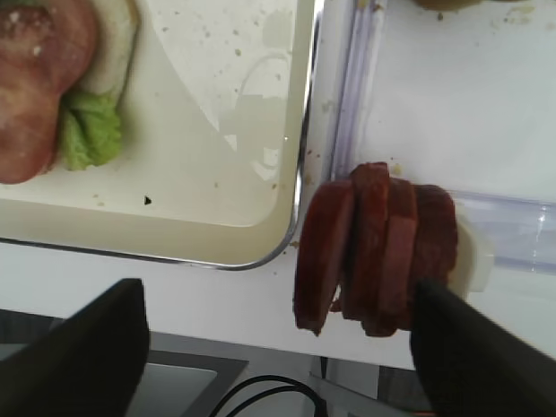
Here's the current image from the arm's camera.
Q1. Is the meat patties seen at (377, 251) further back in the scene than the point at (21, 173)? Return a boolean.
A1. false

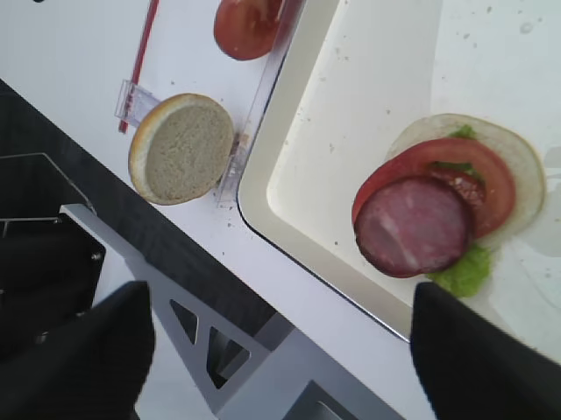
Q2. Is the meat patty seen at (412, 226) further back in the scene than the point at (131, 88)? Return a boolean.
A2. false

